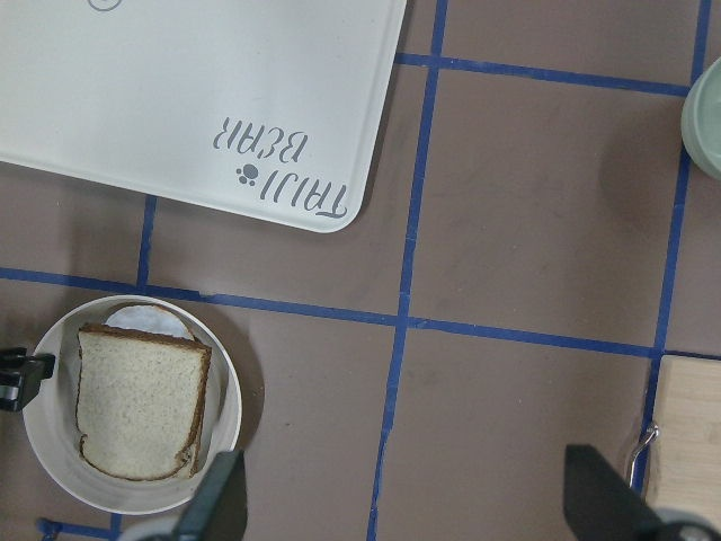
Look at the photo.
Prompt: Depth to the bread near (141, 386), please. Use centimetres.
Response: 44.8 cm, roughly.

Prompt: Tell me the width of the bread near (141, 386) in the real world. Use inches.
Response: Approximately 4.3 in.

